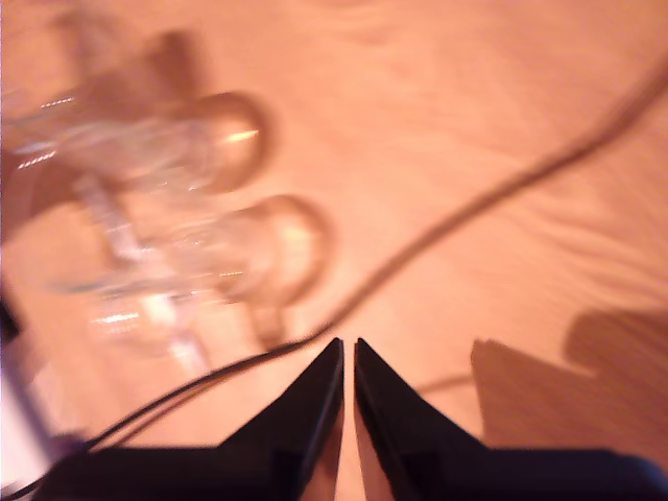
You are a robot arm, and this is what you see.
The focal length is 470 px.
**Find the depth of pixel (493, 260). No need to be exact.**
Roughly 10 inches

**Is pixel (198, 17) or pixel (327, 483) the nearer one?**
Pixel (327, 483)

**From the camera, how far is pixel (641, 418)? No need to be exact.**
Roughly 9 inches

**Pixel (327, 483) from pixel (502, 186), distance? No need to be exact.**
Roughly 8 inches

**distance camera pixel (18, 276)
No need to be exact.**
Roughly 12 inches

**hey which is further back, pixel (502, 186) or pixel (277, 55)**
Pixel (277, 55)

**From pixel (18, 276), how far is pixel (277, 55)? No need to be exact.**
Roughly 9 inches

